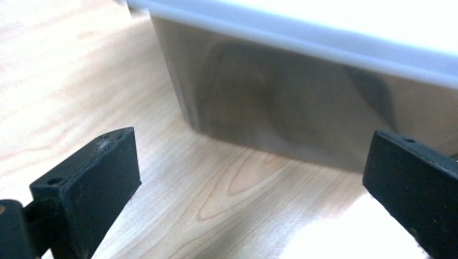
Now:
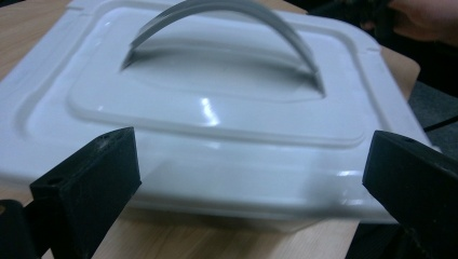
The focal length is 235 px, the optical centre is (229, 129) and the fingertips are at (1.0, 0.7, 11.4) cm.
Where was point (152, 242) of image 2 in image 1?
[227, 165]
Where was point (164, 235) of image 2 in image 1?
[243, 158]
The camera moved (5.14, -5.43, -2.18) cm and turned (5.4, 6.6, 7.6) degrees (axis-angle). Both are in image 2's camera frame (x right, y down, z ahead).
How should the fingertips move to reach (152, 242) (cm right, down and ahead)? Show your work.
Same point in image 1: (227, 165)
Lens distortion: small
With the camera's turn undone = (227, 165) rotated by (-5.4, -6.6, -7.6) degrees = (206, 190)
Disparity in x = 206 - 152 = 54 px
Pixels from centre = 206 - 229 = -23 px
Depth = (focal length * move right - pixels from centre * move ahead) / disparity = (235 * 5.14 - (-23) * (-2.18)) / 54 = (1207.9 - 50.14) / 54 = 1157.76 / 54 = 21.4 cm
Right of the camera = (x - centre x) * depth / focal length = (152 - 229) * 21.4 / 235 = -7.0 cm
Down from the camera = (y - centre y) * depth / focal length = (242 - 129) * 21.4 / 235 = 10.3 cm
From the fingertips = (right, down, depth) - fingertips = (-7.0, 10.3, 21.4) - (1.0, 0.7, 11.4) = (-8.0, 9.6, 10.0) cm
Would the fingertips close on that exact spot? no
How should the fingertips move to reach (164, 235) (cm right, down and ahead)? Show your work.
Same point in image 1: (243, 158)
Lens distortion: small
With the camera's turn undone = (243, 158) rotated by (-5.4, -6.6, -7.6) degrees = (221, 180)
Disparity in x = 221 - 164 = 57 px
Pixels from centre = 221 - 229 = -8 px
Depth = (focal length * move right - pixels from centre * move ahead) / disparity = (235 * 5.14 - (-8) * (-2.18)) / 57 = (1207.9 - 17.44) / 57 = 1190.46 / 57 = 20.9 cm
Right of the camera = (x - centre x) * depth / focal length = (164 - 229) * 20.9 / 235 = -5.8 cm
Down from the camera = (y - centre y) * depth / focal length = (235 - 129) * 20.9 / 235 = 9.4 cm
From the fingertips = (right, down, depth) - fingertips = (-5.8, 9.4, 20.9) - (1.0, 0.7, 11.4) = (-6.8, 8.7, 9.5) cm
Would the fingertips close on that exact spot? no
